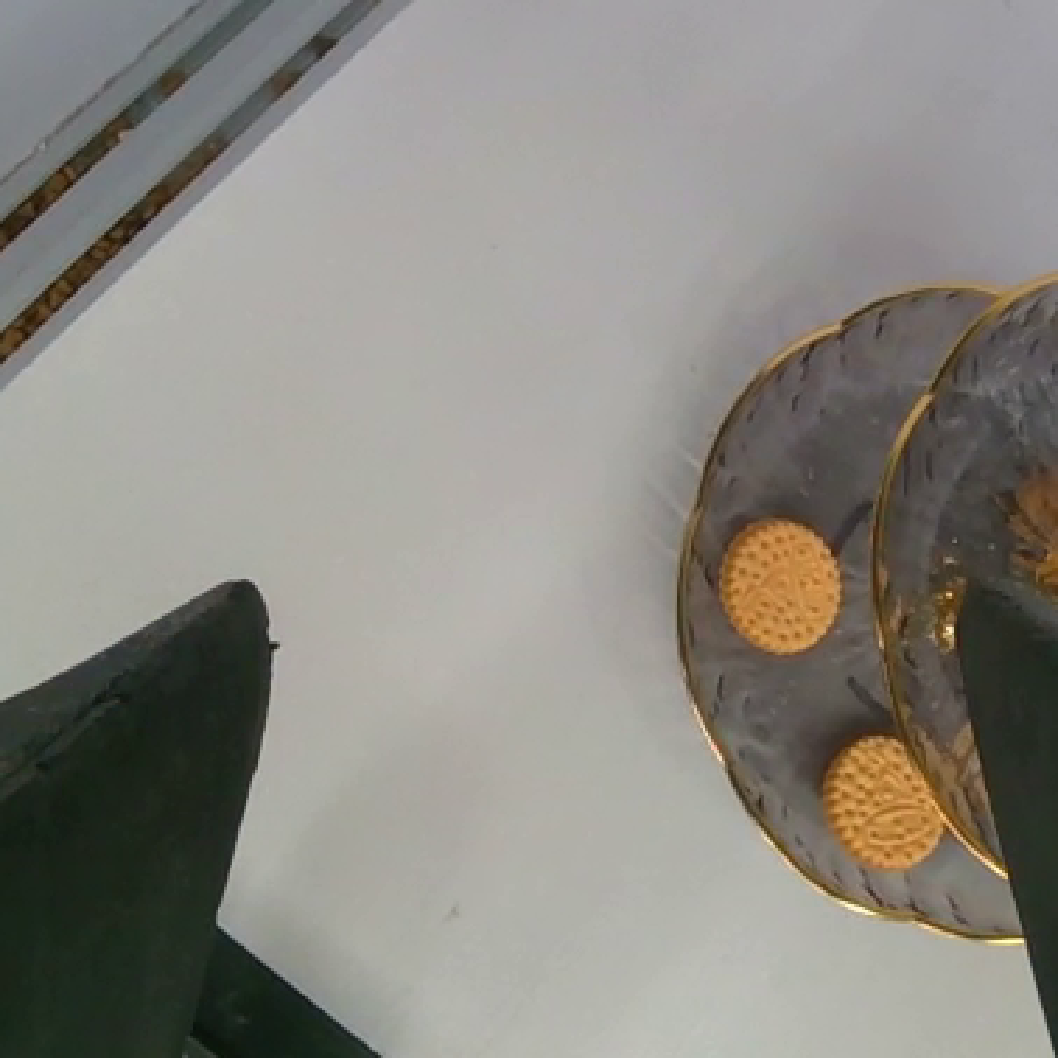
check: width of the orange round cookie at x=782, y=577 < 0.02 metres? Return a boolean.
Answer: false
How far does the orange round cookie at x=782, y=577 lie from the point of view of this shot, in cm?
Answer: 44.7 centimetres
